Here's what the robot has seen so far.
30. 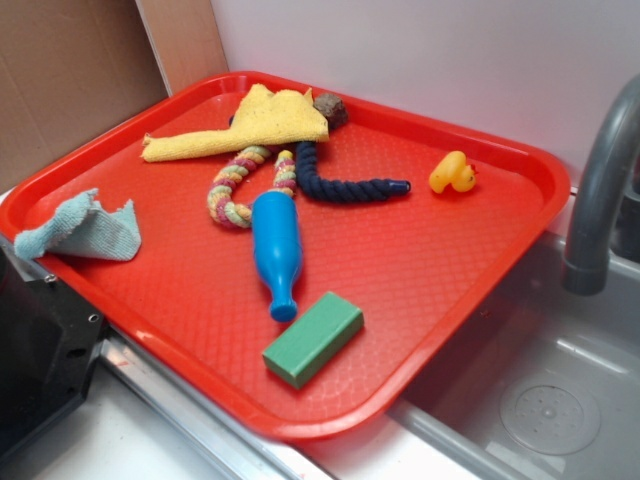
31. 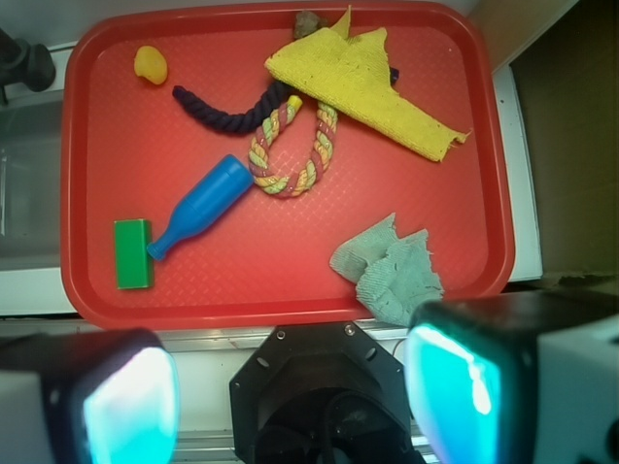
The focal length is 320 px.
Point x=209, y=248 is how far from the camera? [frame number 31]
28.8 cm

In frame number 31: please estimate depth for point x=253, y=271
28.9 cm

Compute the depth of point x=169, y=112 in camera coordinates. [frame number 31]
29.7 cm

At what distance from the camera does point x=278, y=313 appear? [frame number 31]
27.6 cm

